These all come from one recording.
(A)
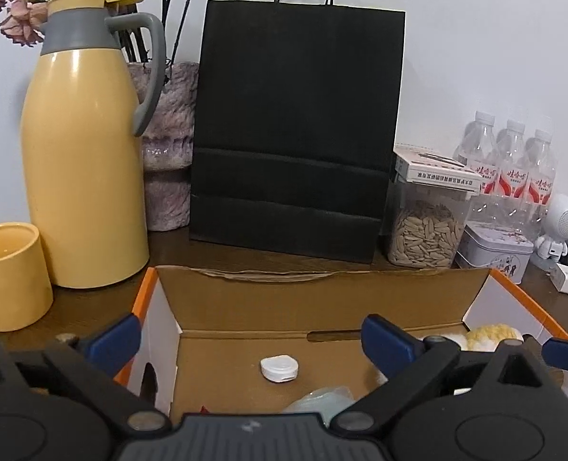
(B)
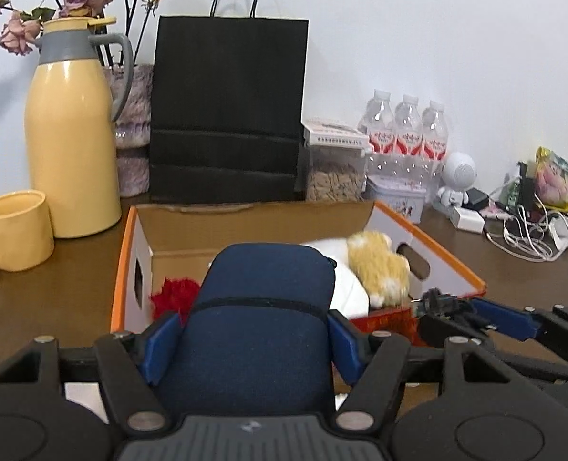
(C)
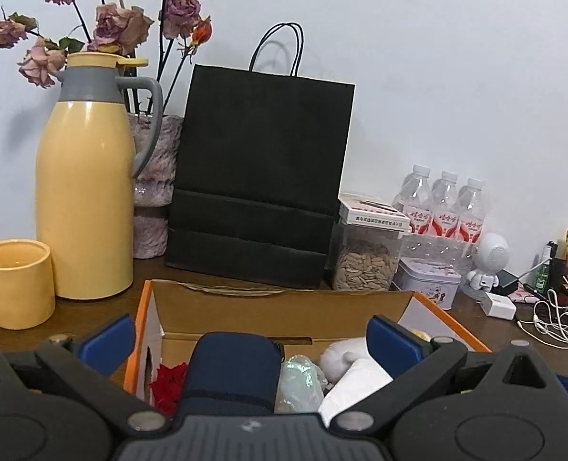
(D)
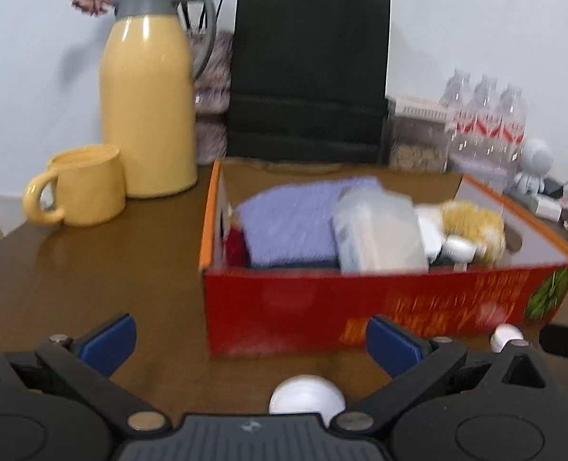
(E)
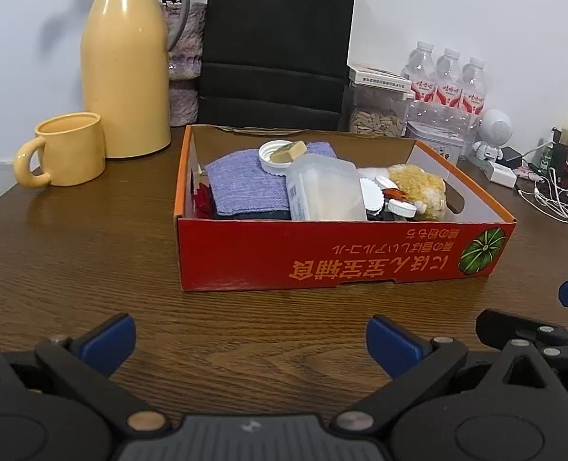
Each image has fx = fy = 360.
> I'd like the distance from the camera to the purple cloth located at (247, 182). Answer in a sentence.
I'd estimate 13in.
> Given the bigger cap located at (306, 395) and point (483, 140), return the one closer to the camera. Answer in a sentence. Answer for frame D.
That's the bigger cap located at (306, 395).
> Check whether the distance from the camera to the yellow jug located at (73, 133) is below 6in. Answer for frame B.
No
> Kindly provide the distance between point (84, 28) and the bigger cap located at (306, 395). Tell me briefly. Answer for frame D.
Just about 33in.
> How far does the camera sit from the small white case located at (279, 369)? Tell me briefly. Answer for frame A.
About 10in from the camera.
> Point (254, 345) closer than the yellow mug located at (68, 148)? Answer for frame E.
Yes
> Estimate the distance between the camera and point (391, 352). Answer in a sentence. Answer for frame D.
It's 5in away.
